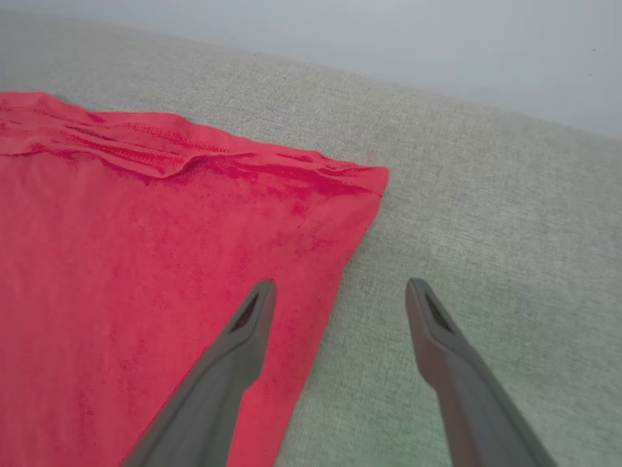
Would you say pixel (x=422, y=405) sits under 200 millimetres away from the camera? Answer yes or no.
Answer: Yes
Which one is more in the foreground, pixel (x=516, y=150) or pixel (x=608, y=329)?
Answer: pixel (x=608, y=329)
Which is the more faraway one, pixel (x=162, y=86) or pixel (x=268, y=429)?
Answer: pixel (x=162, y=86)
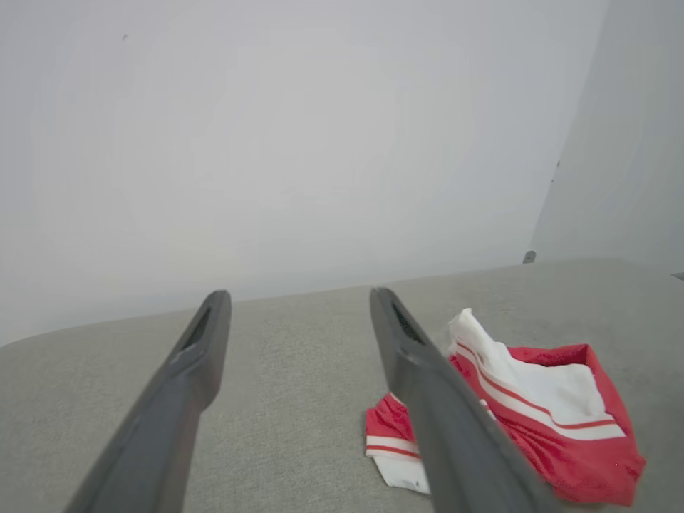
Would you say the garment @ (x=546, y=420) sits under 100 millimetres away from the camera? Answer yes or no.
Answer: No
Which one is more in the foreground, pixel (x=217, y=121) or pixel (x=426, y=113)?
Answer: pixel (x=217, y=121)
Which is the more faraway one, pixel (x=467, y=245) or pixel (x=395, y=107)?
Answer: pixel (x=467, y=245)
